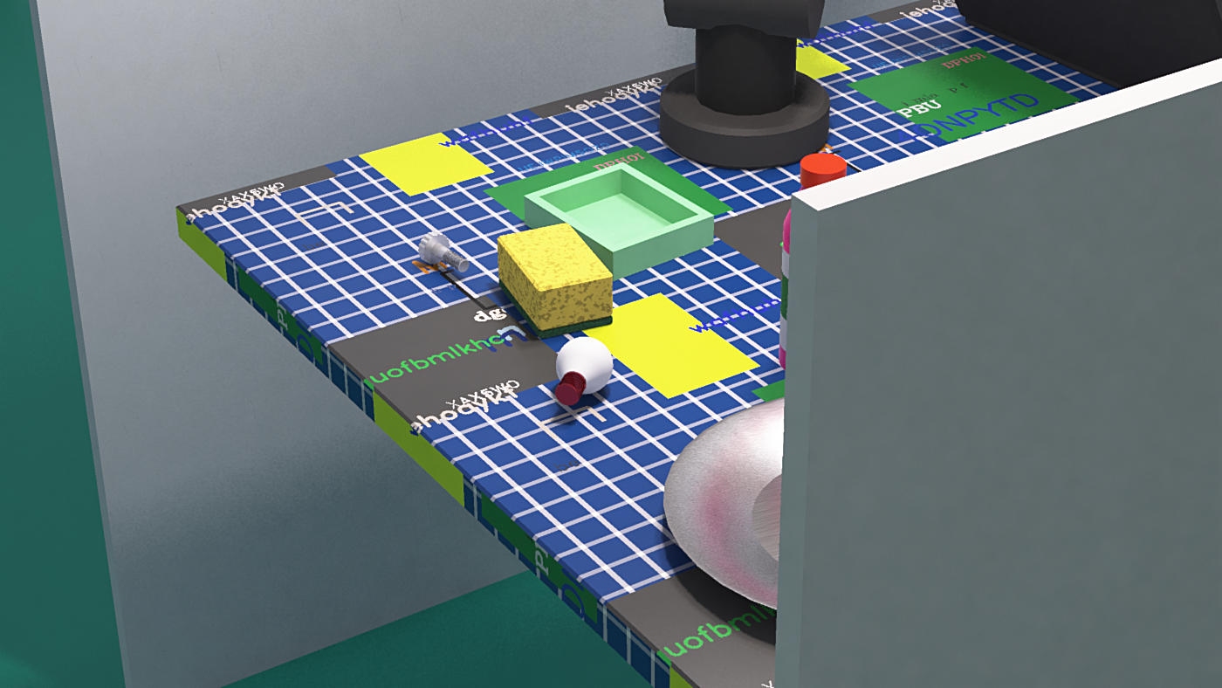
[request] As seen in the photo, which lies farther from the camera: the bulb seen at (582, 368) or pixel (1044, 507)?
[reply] The bulb seen at (582, 368).
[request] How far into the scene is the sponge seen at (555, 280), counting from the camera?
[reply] 5.4 feet.
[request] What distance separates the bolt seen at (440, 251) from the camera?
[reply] 5.7 feet.
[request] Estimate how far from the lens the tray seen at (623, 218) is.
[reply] 5.9 feet.
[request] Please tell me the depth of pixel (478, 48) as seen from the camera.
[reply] 7.3 feet.
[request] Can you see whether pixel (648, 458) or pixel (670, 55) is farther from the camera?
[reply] Pixel (670, 55).
